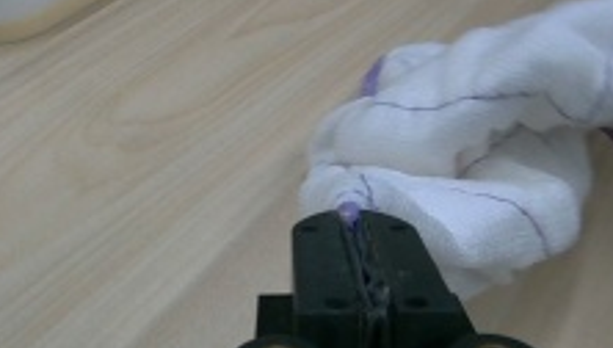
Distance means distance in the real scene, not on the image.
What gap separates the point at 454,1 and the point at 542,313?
0.560 feet

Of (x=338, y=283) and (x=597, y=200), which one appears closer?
(x=338, y=283)

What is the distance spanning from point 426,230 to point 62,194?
0.410 ft

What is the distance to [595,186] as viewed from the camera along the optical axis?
0.712ft

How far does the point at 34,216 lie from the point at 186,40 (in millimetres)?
105

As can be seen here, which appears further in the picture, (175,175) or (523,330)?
(175,175)

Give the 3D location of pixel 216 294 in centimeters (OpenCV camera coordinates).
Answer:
(-2.6, 3.5, 17.4)

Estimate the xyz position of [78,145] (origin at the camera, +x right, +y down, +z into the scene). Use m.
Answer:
(-0.080, -0.010, 0.210)

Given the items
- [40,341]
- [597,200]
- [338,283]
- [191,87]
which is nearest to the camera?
[338,283]

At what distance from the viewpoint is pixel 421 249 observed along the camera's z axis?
0.095 metres

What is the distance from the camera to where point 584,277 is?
0.618ft

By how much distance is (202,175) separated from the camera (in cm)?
20.5

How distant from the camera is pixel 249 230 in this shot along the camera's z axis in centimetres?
19.0

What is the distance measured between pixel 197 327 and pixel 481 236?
0.277 feet

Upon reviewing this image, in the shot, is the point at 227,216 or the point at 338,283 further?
the point at 227,216

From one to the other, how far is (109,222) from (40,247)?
0.021 meters

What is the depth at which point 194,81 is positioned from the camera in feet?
0.782

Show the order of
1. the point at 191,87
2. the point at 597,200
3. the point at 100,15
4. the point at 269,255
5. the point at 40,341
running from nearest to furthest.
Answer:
the point at 40,341, the point at 269,255, the point at 597,200, the point at 191,87, the point at 100,15

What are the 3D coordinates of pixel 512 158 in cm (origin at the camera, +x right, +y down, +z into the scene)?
(5.4, -0.4, 16.0)

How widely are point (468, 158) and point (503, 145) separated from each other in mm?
10

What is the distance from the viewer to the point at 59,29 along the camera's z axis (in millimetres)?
254

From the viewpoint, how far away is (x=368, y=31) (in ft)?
0.892

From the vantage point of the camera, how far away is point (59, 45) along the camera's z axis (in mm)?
247
